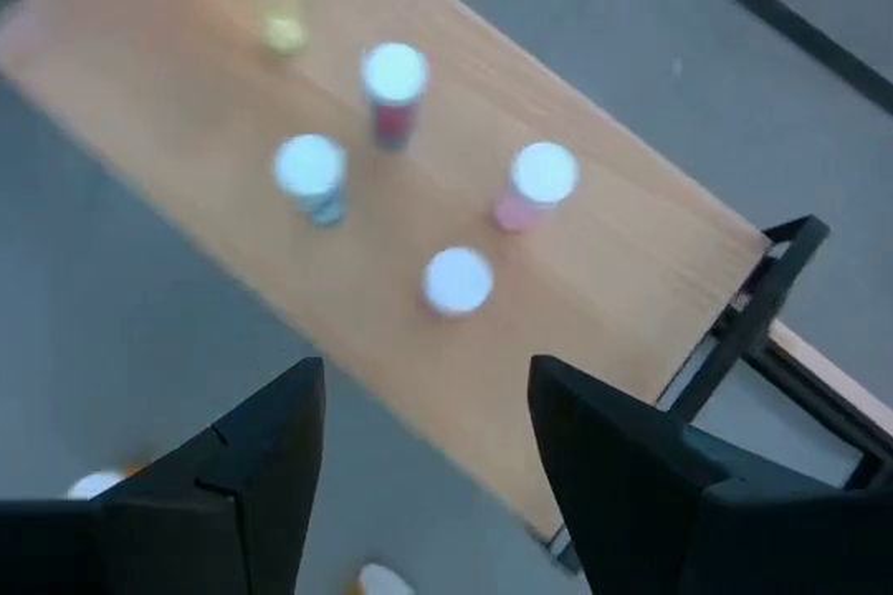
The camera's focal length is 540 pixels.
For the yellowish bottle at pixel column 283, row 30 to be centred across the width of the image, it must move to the right.
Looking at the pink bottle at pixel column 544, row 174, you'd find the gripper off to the left in this shot.
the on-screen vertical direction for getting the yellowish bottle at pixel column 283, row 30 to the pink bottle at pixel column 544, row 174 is down
